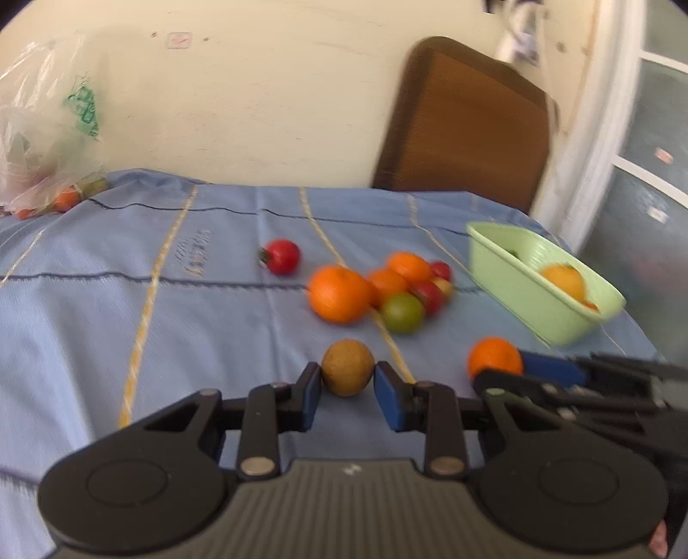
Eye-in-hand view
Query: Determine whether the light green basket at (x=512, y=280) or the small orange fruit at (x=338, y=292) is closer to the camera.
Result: The small orange fruit, I think.
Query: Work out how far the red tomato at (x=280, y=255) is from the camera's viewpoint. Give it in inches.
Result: About 9.3 in from the camera.
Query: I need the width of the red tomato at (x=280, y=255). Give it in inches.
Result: I'd put it at 1.1 in.
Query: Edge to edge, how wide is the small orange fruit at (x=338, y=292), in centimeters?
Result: I'd put it at 4.2 cm.
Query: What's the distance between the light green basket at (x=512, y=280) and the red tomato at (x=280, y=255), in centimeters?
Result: Roughly 20.5 cm in a straight line.
